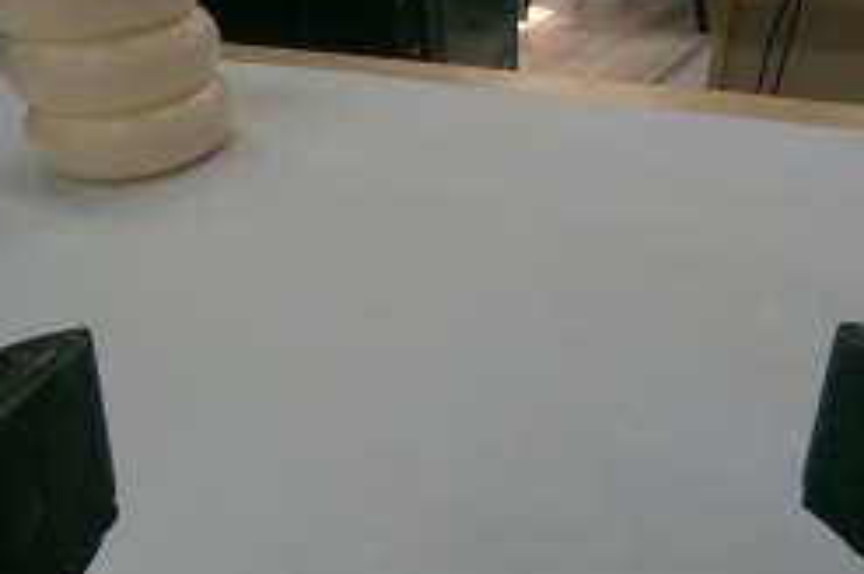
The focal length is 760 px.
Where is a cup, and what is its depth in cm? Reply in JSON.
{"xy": [110, 61], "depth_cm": 33.2}
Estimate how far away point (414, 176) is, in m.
0.345
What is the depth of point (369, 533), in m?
0.180
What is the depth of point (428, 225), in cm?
30.6
